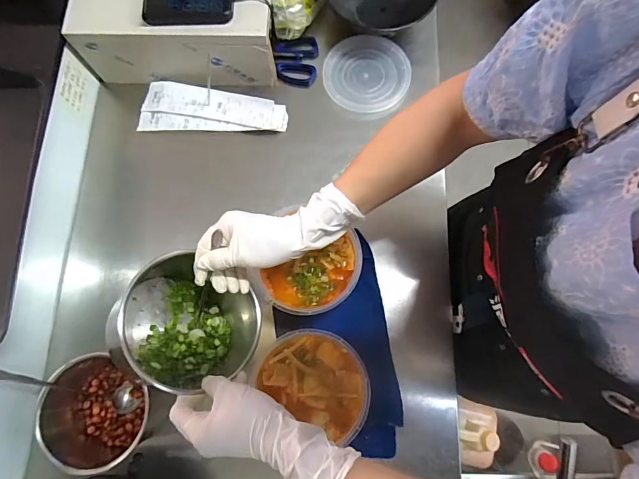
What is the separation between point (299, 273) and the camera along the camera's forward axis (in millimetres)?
503

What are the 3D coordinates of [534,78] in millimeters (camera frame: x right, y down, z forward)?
(159, -118, 275)

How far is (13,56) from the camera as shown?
68.7cm

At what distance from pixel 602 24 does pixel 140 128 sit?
0.65m

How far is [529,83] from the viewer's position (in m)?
0.28

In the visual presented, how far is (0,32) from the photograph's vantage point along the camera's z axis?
0.65 meters

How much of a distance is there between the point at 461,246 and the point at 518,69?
390 millimetres

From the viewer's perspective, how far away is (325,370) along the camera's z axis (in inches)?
18.30

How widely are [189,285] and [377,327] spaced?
10.99 inches

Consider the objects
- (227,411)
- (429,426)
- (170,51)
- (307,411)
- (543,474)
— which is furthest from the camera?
(543,474)

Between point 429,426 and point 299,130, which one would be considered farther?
point 299,130

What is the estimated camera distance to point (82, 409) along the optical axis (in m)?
0.52

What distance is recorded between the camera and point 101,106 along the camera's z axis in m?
0.70

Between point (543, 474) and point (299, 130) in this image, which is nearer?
point (299, 130)

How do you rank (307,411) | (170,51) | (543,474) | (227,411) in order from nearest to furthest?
(227,411), (307,411), (170,51), (543,474)

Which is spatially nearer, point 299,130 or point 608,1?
point 608,1

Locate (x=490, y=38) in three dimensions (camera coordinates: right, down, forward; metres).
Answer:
(0.792, -0.927, 1.741)

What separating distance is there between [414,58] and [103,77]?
0.54 m

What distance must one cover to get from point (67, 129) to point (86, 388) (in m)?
0.41

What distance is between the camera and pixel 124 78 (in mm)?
670

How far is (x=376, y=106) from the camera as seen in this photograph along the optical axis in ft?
2.10

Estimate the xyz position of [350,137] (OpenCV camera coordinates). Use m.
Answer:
(0.054, -0.171, 0.637)

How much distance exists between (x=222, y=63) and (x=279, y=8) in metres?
0.13
